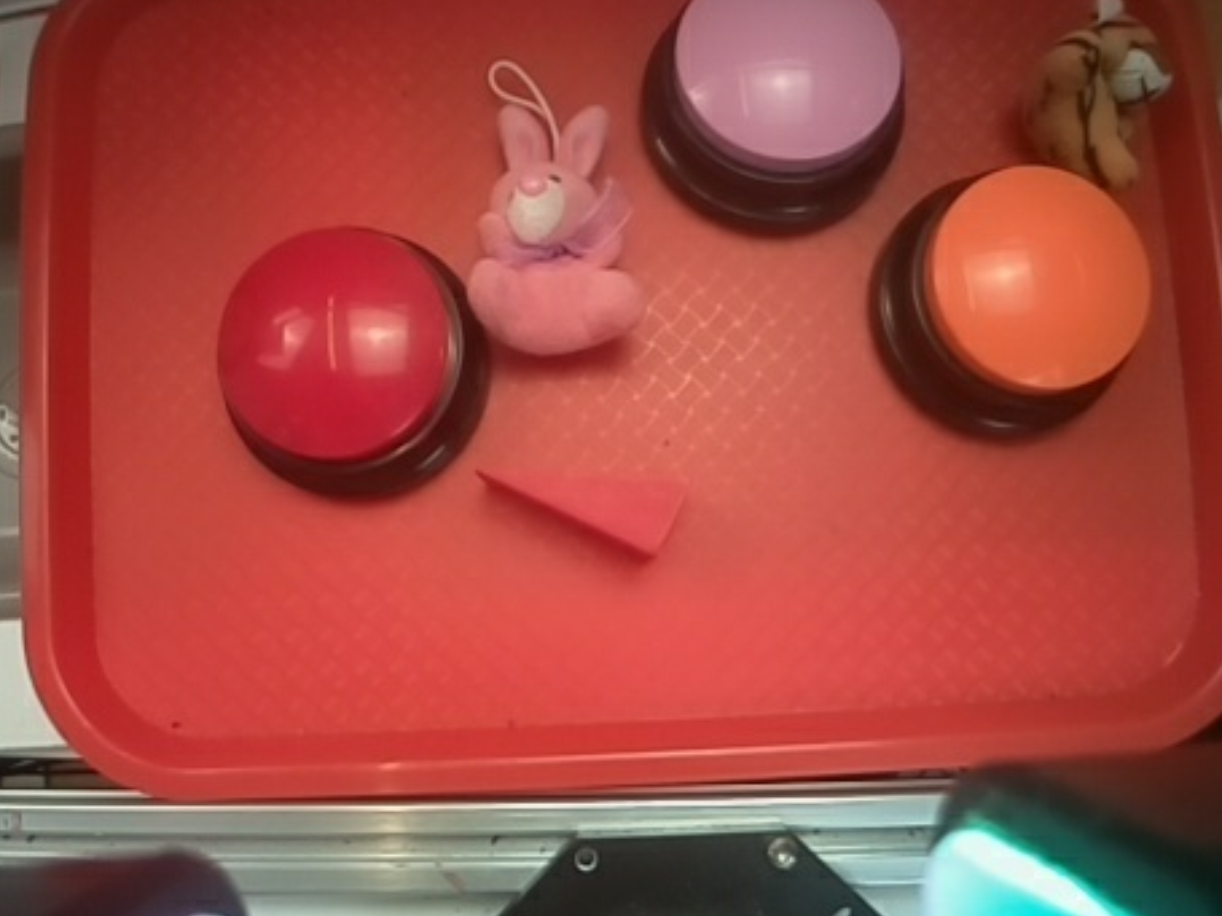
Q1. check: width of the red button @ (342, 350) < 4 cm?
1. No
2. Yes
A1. 1

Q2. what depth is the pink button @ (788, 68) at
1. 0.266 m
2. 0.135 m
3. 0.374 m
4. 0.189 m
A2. 1

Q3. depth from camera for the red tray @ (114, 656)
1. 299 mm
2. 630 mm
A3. 1

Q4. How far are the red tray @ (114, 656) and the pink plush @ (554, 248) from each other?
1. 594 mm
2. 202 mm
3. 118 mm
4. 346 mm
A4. 2

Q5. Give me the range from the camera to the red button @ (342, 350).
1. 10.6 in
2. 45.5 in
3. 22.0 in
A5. 1

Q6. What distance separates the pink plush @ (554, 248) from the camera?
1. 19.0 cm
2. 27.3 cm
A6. 2

